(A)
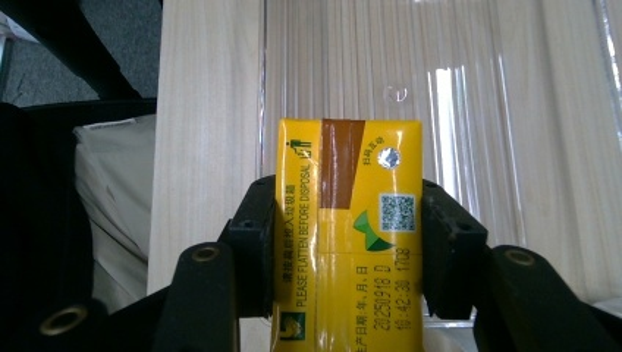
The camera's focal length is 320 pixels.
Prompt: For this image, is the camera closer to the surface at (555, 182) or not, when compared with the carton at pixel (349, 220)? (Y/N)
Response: N

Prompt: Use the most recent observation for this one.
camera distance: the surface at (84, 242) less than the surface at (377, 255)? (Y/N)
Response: N

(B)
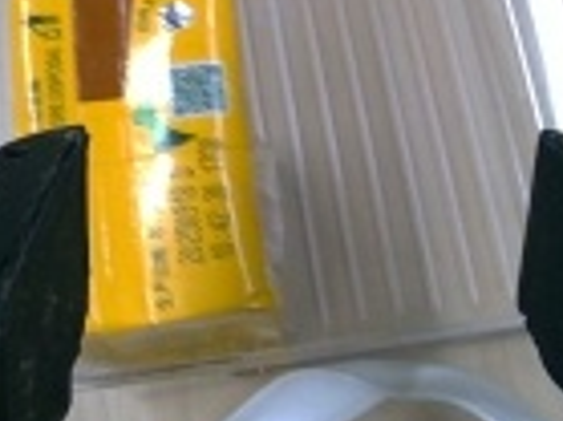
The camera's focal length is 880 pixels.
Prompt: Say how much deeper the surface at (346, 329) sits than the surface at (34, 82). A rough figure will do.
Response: That's about 10 cm.

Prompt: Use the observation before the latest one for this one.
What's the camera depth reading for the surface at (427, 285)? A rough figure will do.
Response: Around 7 cm.

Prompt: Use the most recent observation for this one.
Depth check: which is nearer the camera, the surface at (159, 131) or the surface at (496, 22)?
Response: I'd say the surface at (159, 131).

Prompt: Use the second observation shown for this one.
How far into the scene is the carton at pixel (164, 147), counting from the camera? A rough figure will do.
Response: Around 14 cm.

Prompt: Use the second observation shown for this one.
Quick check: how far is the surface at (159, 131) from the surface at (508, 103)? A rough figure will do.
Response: Around 15 cm, point to point.

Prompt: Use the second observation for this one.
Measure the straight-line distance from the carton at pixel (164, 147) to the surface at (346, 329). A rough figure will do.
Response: They're about 12 cm apart.

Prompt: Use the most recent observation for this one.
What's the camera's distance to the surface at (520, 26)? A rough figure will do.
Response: Roughly 27 cm from the viewpoint.

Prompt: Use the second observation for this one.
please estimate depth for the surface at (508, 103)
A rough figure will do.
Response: Around 26 cm.

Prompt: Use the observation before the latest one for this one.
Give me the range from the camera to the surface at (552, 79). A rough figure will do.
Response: Roughly 22 cm.

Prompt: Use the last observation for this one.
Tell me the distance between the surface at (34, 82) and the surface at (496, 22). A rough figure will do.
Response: It's about 17 cm.

